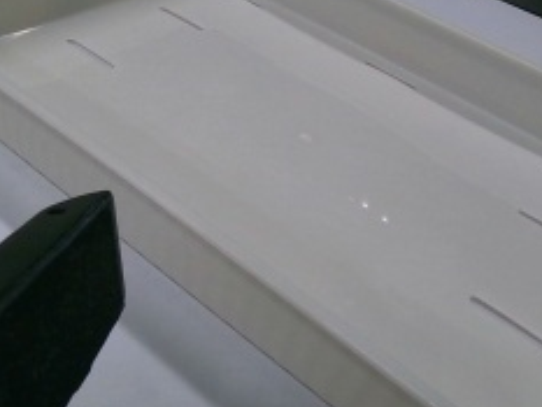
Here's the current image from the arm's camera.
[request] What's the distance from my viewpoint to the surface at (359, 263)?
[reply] approximately 19.5 cm
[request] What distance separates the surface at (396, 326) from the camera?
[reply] approximately 17.8 cm
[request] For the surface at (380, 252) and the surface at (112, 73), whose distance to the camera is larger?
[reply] the surface at (112, 73)
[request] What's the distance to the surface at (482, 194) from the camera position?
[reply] approximately 23.3 cm
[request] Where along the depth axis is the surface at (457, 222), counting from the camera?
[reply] approximately 21.7 cm
